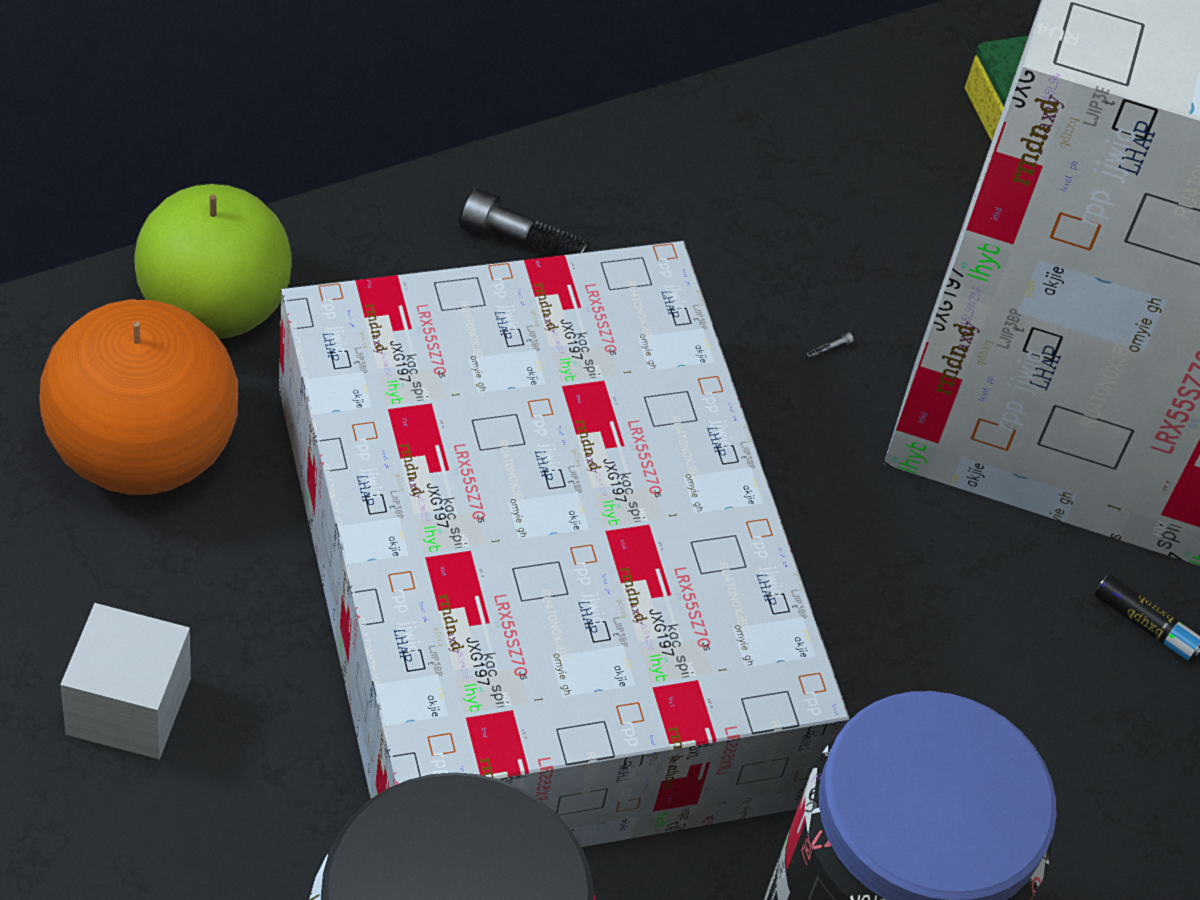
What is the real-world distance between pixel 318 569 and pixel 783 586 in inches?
7.11

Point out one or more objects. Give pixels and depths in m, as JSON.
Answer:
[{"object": "box", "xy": [554, 541], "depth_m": 0.915}, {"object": "bolt", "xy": [831, 345], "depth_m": 1.061}]

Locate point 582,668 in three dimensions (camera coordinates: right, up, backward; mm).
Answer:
(-6, -75, -886)

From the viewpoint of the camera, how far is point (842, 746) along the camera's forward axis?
2.703ft

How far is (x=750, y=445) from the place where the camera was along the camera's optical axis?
950 mm

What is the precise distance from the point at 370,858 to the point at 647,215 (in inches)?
16.88

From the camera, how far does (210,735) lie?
36.47 inches

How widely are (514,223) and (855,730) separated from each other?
32.3 centimetres

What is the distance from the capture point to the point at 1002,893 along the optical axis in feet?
2.640

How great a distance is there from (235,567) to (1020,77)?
34.2 centimetres

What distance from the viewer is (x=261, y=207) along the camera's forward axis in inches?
39.73

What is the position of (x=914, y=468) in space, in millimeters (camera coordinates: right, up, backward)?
(125, -7, -1028)

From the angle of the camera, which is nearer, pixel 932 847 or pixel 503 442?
pixel 932 847

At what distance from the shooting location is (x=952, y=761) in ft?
2.708

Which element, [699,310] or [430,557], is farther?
[699,310]

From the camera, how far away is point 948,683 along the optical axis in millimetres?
976

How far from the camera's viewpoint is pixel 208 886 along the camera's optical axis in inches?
35.11
